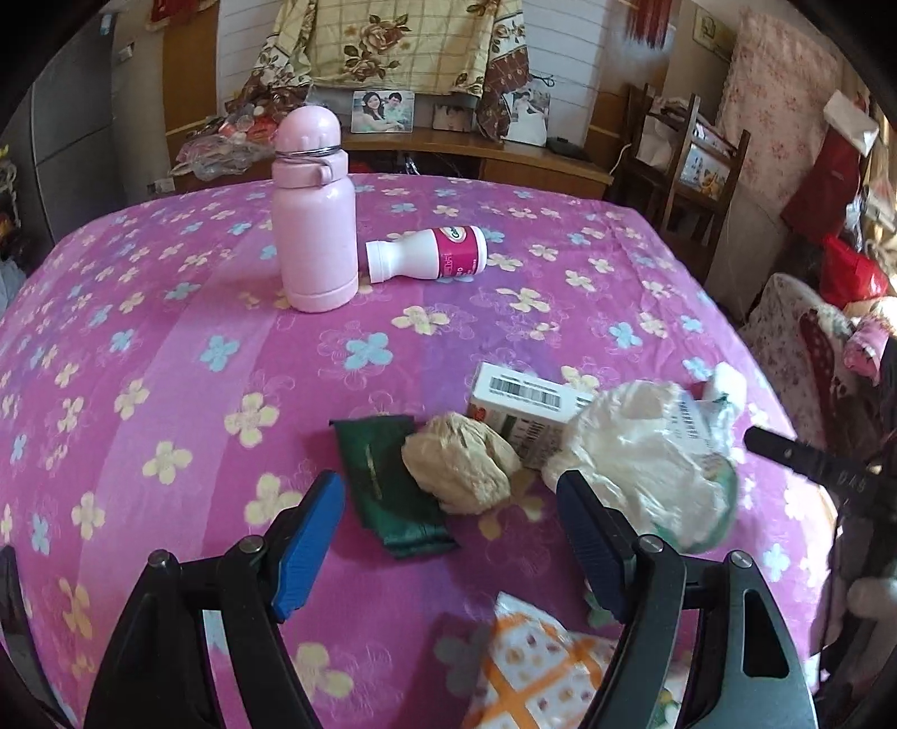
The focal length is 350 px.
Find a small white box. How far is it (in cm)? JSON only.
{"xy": [522, 398], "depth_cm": 17.2}
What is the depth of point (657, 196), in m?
1.03
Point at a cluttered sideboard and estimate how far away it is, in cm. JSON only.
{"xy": [505, 152], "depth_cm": 106.3}
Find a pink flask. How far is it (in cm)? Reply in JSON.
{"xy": [314, 213], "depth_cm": 20.8}
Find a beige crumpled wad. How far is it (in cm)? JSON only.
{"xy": [460, 463], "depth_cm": 14.4}
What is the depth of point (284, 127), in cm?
16.5
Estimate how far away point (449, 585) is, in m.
0.15
